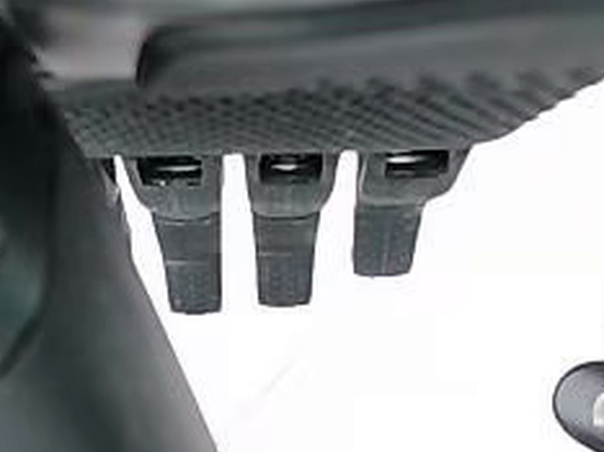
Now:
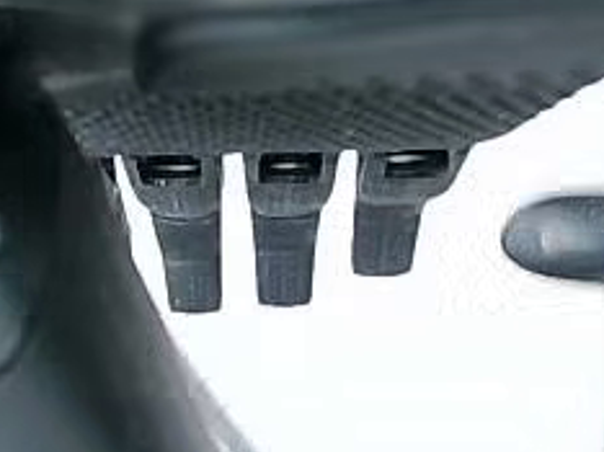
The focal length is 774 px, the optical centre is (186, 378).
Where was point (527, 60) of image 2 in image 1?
on the gripper
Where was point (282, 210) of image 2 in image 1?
on the gripper
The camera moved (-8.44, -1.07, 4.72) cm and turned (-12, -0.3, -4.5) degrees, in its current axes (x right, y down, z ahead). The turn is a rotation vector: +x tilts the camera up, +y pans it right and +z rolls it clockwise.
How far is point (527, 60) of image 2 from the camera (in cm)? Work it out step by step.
Match in image 1: it moves with the camera, so can't triangulate
Depth by eye ≈ 6.2 cm
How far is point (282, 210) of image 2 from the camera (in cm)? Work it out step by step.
Match in image 1: it moves with the camera, so can't triangulate
Depth by eye ≈ 14.5 cm
